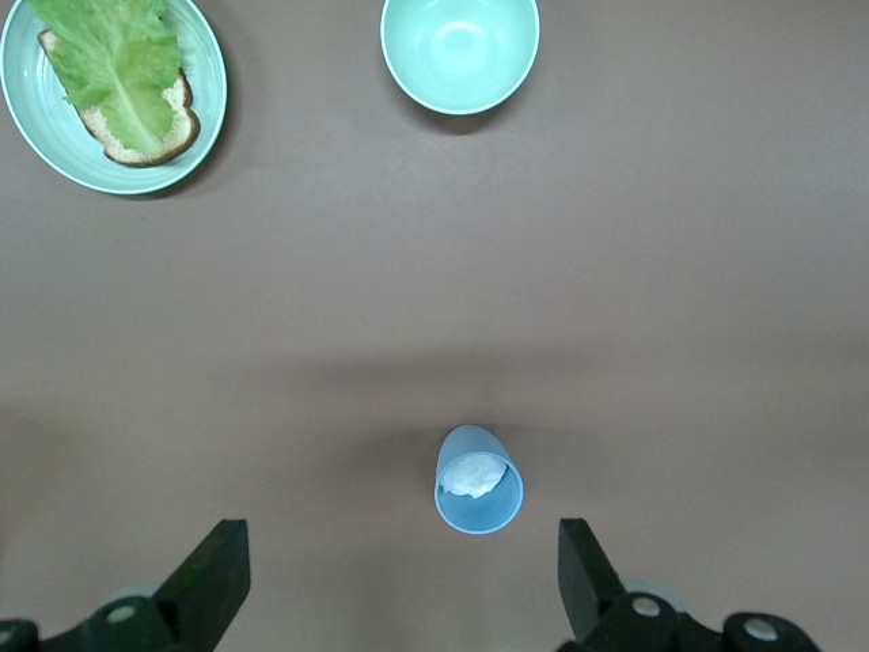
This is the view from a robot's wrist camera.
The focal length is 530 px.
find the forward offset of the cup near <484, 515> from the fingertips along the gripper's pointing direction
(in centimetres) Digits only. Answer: 32.6
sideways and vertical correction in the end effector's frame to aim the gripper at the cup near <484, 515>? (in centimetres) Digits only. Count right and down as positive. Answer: (+5.3, +14.2)
